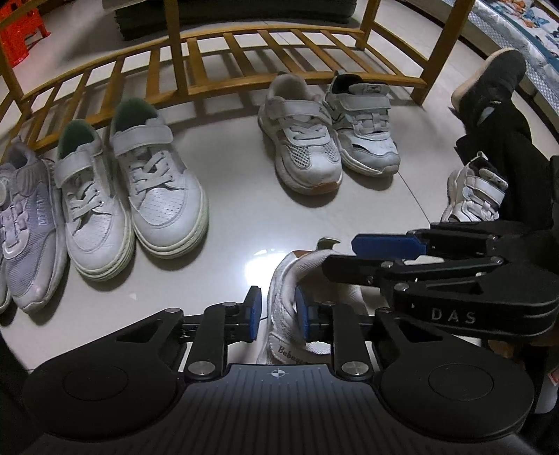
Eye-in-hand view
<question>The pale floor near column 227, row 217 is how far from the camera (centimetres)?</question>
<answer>About 26.3 cm</answer>
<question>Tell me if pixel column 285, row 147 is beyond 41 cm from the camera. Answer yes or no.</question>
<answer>No</answer>
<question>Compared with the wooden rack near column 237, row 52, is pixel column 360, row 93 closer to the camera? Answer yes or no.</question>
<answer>Yes</answer>
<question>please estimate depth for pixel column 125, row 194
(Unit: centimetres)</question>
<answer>About 24.9 cm</answer>
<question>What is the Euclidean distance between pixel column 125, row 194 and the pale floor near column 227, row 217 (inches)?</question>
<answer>About 4.6 in</answer>
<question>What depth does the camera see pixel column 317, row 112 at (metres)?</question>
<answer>About 0.249 m</answer>
